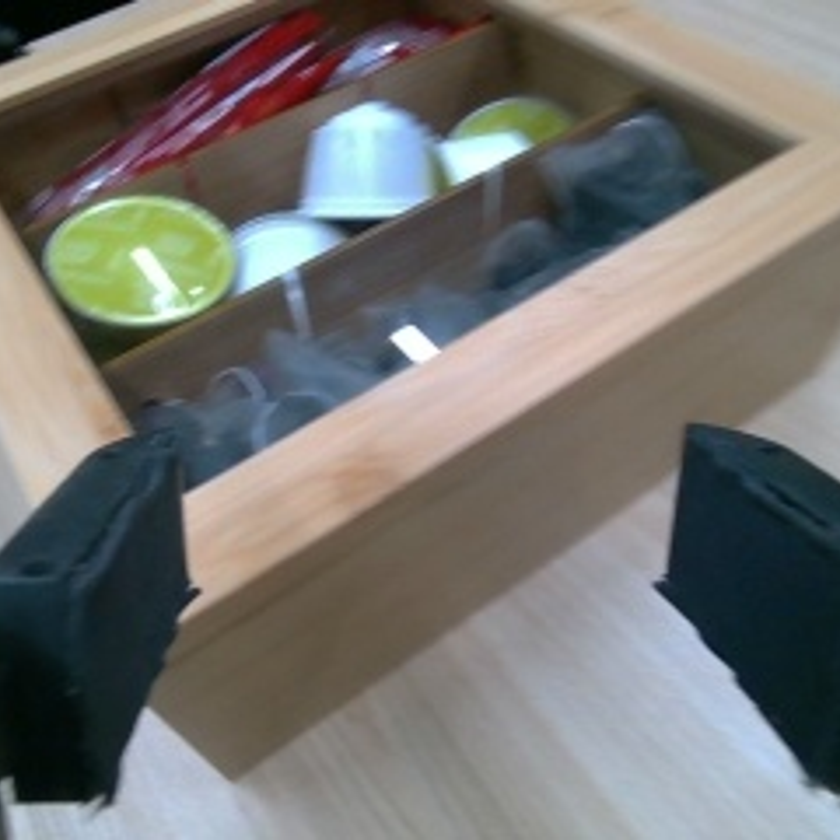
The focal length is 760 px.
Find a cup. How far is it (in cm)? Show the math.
Position in the image: (372, 173)
Edge pixels: (306, 161), (432, 161)
Span in the image = 432 − 306 = 126 px
Physical span ≈ 4.1 cm
Depth = focal length × physical span / span in the image = 760 × 4.1 / 126 = 24.7 cm
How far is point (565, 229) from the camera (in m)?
0.226
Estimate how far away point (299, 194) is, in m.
0.269
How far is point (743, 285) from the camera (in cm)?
17.8
